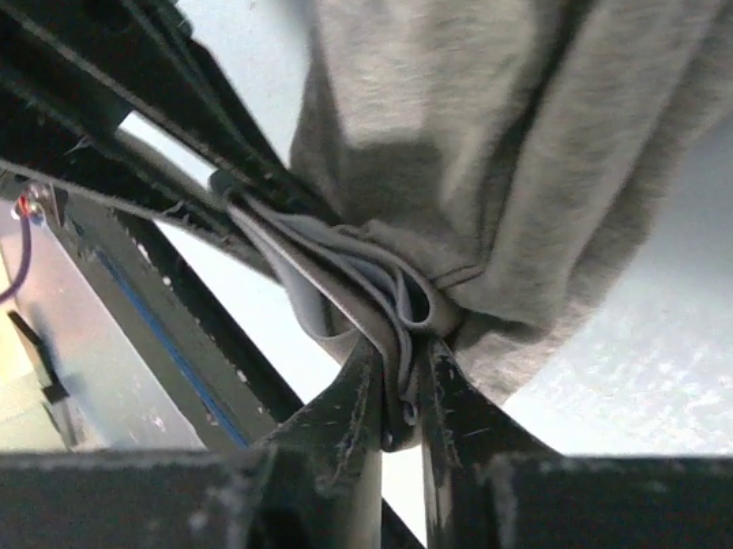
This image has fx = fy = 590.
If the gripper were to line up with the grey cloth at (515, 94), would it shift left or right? Right.
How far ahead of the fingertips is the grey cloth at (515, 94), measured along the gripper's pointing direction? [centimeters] Approximately 1.0 centimeters.
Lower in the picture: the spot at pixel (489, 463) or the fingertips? The spot at pixel (489, 463).
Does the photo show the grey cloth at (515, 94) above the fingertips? Yes.
